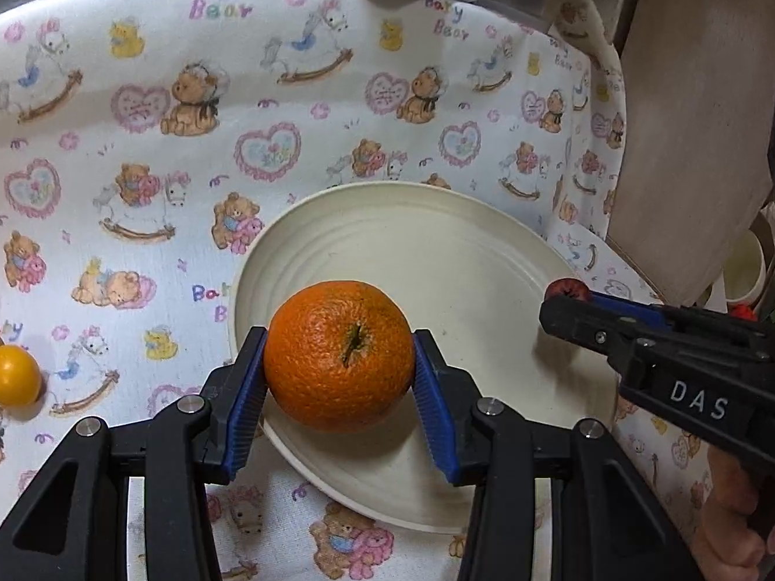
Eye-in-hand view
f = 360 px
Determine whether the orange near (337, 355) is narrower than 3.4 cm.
no
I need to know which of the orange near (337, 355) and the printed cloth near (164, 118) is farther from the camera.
Looks like the printed cloth.
